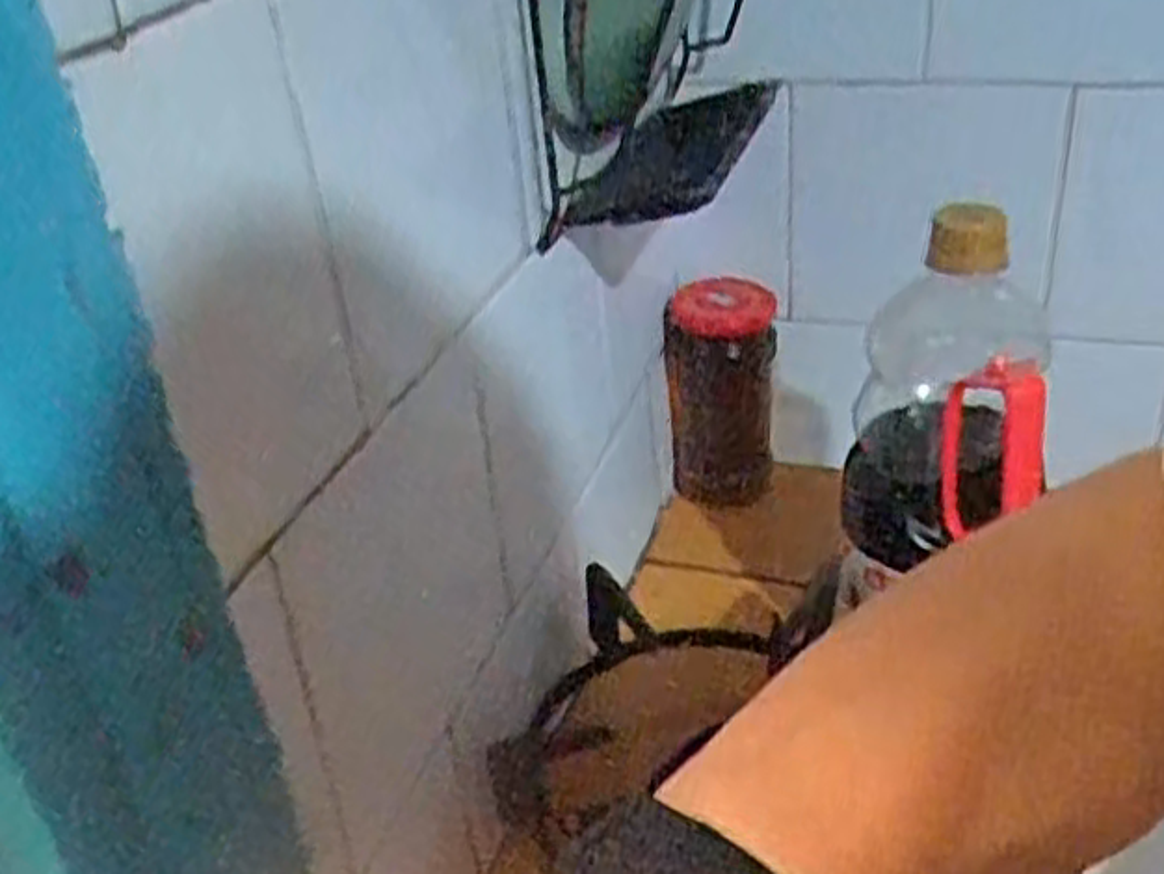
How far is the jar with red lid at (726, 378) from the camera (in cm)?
76.0
